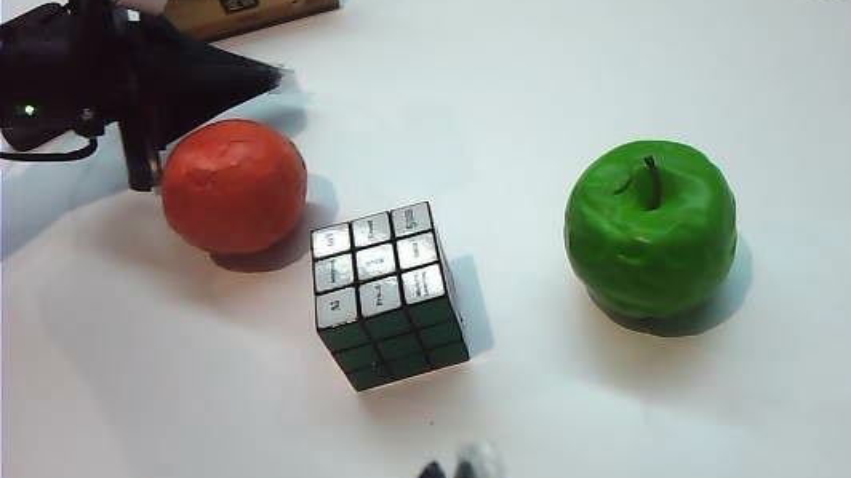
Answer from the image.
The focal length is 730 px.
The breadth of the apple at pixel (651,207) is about 0.077m.
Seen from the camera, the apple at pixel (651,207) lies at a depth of 0.317m.
